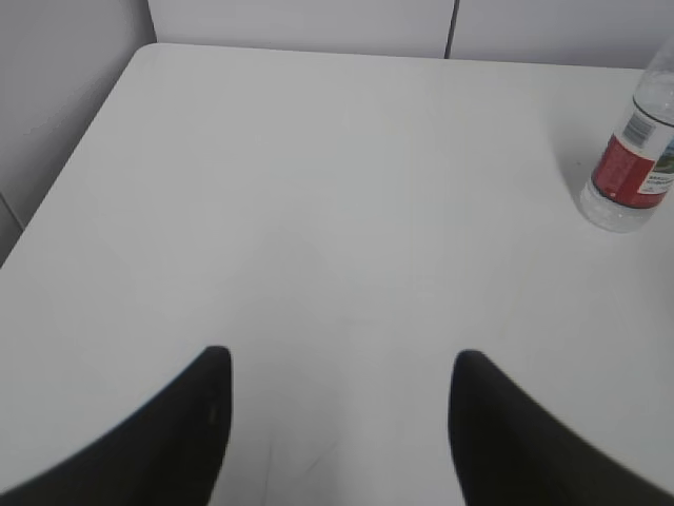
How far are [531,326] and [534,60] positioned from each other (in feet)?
1.331

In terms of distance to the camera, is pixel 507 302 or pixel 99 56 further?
pixel 99 56

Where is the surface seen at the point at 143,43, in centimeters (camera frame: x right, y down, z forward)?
(-24.5, -24.3, 65.0)

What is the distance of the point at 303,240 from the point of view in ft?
1.327

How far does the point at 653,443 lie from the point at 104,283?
1.204 feet

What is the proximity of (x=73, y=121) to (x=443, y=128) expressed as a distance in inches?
14.52

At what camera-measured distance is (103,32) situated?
561 millimetres

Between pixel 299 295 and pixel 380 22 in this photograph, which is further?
pixel 380 22

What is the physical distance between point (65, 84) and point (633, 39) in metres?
0.624

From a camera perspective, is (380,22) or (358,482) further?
(380,22)

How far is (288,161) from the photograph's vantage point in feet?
1.546

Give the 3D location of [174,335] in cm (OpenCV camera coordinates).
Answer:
(-11.0, 6.4, 34.3)

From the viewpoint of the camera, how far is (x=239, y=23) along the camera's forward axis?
2.057ft

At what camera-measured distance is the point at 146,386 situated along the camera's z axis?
12.53 inches

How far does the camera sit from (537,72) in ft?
1.939

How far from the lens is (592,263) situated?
15.56 inches

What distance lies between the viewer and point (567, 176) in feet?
1.522

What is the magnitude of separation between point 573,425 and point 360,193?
0.234m

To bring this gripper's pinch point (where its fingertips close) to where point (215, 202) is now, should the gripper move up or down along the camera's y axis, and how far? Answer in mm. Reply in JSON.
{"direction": "up", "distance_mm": 62}

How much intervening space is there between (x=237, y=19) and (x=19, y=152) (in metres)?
0.299

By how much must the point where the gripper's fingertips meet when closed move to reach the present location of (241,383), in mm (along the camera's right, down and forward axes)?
(-63, 57, 201)

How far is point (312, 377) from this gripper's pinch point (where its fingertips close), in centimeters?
21.3

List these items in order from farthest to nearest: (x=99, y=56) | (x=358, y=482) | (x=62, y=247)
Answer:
1. (x=99, y=56)
2. (x=62, y=247)
3. (x=358, y=482)

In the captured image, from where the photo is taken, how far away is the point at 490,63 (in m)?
0.603

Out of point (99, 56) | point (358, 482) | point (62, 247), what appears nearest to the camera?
point (358, 482)

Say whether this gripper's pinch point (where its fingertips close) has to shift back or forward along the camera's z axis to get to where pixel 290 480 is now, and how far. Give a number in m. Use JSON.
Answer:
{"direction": "forward", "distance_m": 0.163}

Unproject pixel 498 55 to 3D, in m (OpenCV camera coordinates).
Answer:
(0.191, -0.222, 0.631)
